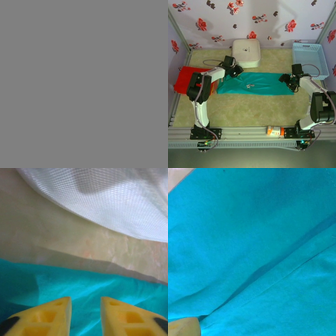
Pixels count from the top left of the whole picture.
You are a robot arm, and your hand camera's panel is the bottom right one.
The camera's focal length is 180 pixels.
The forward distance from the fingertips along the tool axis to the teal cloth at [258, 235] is 7.0 centimeters.
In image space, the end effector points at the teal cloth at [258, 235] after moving up.
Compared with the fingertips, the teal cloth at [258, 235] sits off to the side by 1.0 centimeters left.
